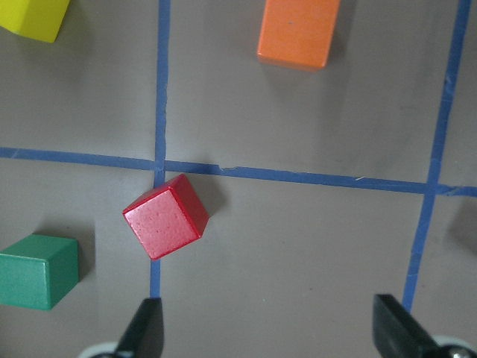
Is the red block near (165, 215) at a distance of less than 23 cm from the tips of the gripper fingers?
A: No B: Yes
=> B: Yes
